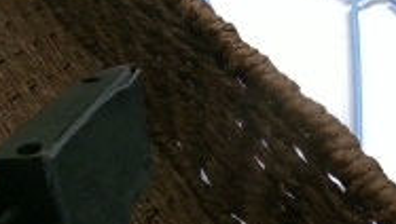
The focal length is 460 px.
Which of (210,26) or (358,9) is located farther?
(358,9)

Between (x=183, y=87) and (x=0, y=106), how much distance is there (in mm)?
125

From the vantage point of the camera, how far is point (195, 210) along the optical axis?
0.740 feet

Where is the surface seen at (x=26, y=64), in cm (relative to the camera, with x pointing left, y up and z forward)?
(9.3, 2.6, 27.9)

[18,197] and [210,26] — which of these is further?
[210,26]

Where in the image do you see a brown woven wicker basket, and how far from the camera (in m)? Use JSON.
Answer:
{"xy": [297, 146], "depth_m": 0.129}

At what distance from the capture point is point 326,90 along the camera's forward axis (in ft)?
0.90

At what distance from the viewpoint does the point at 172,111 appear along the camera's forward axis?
0.698 feet

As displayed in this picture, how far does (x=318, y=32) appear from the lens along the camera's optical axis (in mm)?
301

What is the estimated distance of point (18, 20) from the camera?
0.979 feet

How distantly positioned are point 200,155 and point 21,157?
14.1 cm

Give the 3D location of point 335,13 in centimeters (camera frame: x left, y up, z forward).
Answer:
(-9.6, 6.9, 31.1)

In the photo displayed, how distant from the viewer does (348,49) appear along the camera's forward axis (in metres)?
0.29

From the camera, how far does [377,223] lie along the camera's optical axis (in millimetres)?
110

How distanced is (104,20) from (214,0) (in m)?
0.11

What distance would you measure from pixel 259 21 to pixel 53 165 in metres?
0.25

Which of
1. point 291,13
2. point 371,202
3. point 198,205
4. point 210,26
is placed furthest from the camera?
point 291,13

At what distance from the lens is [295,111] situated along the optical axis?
0.12 meters
